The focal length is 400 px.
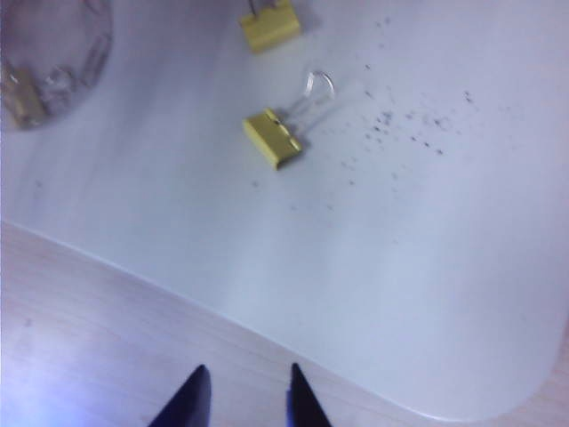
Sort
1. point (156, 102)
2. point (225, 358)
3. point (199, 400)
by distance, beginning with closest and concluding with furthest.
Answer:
point (199, 400)
point (156, 102)
point (225, 358)

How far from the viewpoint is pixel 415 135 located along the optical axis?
0.189 meters

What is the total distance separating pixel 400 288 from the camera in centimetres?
18.4

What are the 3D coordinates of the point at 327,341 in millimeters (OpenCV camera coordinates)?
(17, 59, 186)

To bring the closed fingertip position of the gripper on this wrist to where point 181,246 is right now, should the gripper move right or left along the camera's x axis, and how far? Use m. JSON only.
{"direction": "left", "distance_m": 0.044}

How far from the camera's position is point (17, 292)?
0.873 ft

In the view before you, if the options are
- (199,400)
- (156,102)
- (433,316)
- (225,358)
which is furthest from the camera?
(225,358)

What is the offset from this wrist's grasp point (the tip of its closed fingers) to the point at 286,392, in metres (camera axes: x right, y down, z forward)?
(0.007, 0.071, 0.147)

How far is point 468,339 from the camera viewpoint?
0.589 feet

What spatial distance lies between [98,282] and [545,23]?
28.5 centimetres

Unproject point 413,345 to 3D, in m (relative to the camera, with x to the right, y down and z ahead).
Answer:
(0.056, 0.060, 0.182)

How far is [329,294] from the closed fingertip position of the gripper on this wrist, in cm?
9.6

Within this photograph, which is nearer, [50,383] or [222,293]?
[222,293]

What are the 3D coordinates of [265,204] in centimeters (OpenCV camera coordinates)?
(-1.2, -0.4, 19.4)

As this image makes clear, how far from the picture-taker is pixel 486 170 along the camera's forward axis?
18.5 centimetres

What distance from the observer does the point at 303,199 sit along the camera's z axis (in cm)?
19.2

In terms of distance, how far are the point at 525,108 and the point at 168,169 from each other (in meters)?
0.170

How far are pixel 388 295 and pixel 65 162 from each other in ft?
0.567

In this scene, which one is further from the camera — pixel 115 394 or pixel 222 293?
pixel 115 394

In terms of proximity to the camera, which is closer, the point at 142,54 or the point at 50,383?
the point at 142,54

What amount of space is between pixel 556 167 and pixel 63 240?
9.30 inches

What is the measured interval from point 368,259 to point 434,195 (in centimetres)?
4.2

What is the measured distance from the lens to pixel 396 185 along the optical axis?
188 millimetres

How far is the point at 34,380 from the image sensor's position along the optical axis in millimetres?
259

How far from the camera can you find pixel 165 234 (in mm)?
198

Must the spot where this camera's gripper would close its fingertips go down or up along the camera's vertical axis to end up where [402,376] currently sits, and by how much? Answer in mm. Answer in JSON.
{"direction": "down", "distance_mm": 36}

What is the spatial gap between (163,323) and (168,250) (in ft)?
0.260
